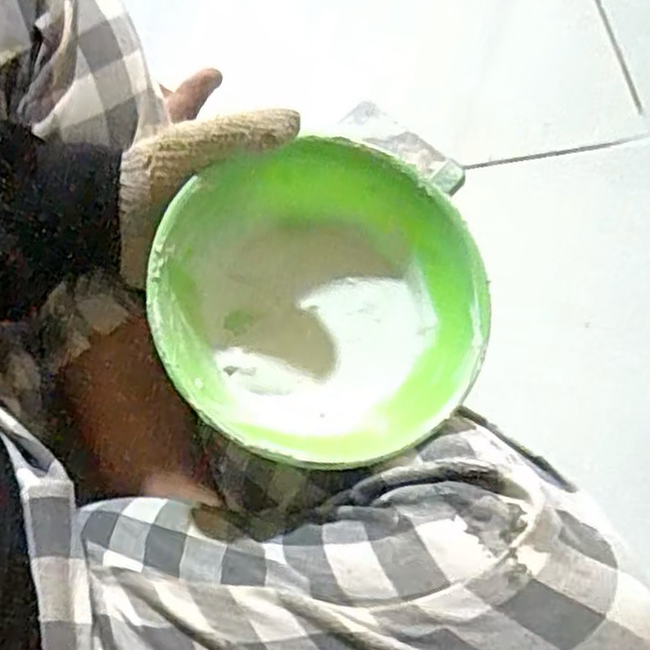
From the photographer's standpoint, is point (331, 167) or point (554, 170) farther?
point (554, 170)

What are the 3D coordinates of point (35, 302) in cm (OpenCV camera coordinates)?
(-17.0, -1.3, 44.2)

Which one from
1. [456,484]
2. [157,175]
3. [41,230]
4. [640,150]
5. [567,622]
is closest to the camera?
[567,622]

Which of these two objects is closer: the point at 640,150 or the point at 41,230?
the point at 41,230

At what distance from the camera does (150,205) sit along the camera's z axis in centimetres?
39.0

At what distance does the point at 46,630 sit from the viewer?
13.14 inches

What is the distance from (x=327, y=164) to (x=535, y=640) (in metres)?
0.249

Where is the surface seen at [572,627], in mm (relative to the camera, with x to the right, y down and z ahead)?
(100, 122, 309)

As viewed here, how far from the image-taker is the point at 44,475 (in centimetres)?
37.5

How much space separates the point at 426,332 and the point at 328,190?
9.5 cm

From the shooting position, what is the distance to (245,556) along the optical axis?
1.178 ft

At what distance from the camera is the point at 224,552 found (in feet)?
1.197

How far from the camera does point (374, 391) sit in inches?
16.05

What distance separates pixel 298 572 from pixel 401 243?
7.25 inches

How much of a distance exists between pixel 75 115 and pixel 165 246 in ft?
0.391

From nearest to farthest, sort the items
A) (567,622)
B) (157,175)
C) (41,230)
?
(567,622)
(157,175)
(41,230)

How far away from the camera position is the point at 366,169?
15.94 inches

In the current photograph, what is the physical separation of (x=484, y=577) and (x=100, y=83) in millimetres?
333

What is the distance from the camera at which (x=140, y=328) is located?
1.443ft

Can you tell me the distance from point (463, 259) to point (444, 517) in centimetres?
13.9

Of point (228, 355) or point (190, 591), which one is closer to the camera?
point (190, 591)

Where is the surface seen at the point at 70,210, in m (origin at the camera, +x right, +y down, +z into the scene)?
(-0.140, -0.063, 0.411)

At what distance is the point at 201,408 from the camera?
34.8 centimetres
